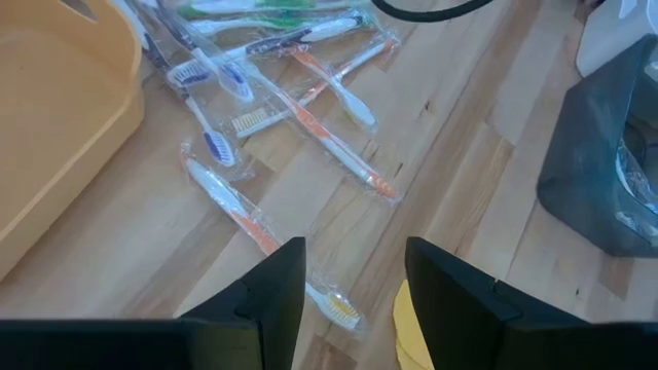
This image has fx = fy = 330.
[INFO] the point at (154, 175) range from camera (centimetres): 24.4
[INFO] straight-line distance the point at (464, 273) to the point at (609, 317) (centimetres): 36.1
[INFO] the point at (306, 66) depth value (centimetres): 29.8
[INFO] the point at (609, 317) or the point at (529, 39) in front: point at (609, 317)
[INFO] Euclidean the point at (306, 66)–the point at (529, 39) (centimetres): 29.0
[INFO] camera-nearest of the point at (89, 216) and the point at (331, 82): point at (89, 216)
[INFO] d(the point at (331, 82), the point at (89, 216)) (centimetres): 21.4
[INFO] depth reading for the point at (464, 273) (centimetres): 7.7
